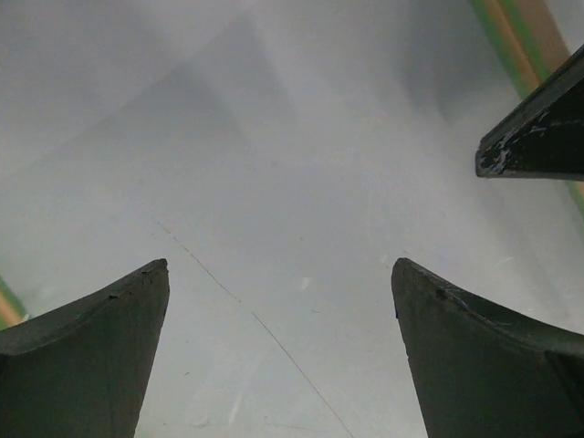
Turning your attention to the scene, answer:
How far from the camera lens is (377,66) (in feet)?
0.706

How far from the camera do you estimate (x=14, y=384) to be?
2.52 inches

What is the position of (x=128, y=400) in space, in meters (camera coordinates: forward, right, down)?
(0.110, -0.047, 0.051)

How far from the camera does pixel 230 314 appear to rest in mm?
220

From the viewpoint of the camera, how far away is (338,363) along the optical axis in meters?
0.231

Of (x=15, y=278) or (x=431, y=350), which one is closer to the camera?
(x=431, y=350)

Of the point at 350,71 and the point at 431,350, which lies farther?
the point at 350,71

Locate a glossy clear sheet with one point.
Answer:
(277, 165)

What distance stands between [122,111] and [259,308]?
0.129 metres

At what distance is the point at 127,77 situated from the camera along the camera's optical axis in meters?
0.200

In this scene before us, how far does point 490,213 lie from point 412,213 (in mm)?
47

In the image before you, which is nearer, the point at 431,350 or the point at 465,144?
the point at 431,350

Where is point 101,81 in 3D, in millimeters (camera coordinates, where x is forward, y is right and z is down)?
(199, -98, -71)

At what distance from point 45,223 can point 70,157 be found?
37 millimetres

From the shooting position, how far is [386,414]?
0.779 feet

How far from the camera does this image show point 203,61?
0.669 feet

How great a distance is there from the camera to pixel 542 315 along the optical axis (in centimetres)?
24.3
